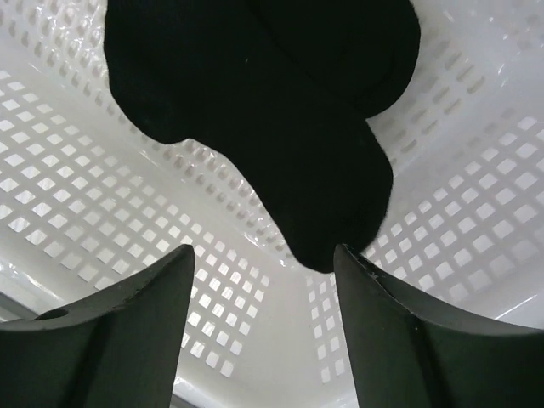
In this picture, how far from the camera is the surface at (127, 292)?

8.9 centimeters

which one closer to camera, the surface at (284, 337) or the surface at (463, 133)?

the surface at (463, 133)

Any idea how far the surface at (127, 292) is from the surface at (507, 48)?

20.1 centimeters

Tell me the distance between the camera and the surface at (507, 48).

16.4 centimeters

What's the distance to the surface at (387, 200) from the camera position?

20.6 centimeters

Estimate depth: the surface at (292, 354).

20.7 centimeters

